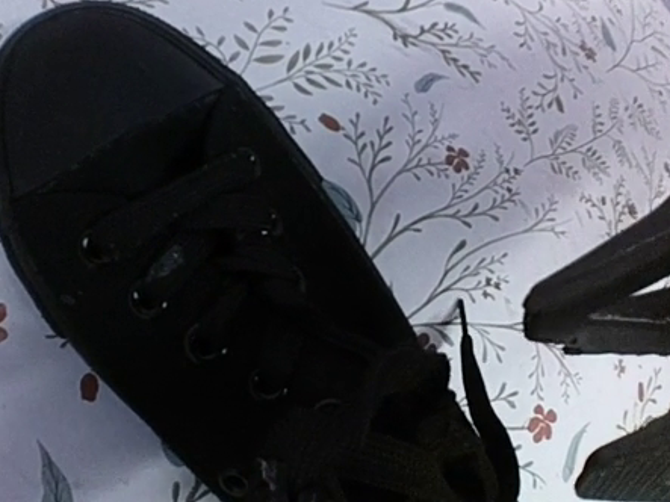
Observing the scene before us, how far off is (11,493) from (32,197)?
0.086 metres

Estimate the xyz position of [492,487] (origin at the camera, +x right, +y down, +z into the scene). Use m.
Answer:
(0.039, 0.057, 0.113)

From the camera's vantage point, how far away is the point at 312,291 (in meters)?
0.134

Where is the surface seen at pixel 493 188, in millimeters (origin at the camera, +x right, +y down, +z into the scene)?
(73, -28, 227)

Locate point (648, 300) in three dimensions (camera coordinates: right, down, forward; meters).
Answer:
(0.080, 0.014, 0.116)

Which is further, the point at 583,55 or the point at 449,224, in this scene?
the point at 583,55

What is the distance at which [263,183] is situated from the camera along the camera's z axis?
13.4 centimetres

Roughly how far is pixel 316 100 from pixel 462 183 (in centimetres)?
7.3

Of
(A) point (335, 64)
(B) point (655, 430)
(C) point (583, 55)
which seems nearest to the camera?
(B) point (655, 430)

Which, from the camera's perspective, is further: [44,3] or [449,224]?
[449,224]

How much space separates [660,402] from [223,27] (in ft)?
0.985

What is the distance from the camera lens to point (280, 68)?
192 mm

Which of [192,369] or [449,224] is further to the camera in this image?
[449,224]

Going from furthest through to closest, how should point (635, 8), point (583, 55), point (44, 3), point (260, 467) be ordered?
point (635, 8), point (583, 55), point (44, 3), point (260, 467)

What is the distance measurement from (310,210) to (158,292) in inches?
2.01

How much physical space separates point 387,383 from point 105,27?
0.369 ft

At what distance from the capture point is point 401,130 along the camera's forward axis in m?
0.211

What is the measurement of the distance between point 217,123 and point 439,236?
110 mm

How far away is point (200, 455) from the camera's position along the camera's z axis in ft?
0.363

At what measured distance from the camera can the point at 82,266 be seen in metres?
0.107

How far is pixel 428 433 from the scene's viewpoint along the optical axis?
109 millimetres

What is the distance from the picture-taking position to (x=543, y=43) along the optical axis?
11.24 inches

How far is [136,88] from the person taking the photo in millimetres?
117
